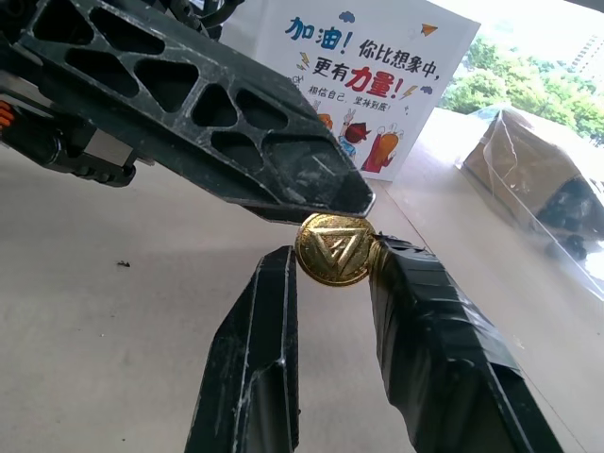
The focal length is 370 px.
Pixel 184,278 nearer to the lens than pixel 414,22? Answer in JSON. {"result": true}
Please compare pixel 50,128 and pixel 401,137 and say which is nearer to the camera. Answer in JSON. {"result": "pixel 50,128"}
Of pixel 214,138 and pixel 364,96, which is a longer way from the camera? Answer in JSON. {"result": "pixel 364,96"}
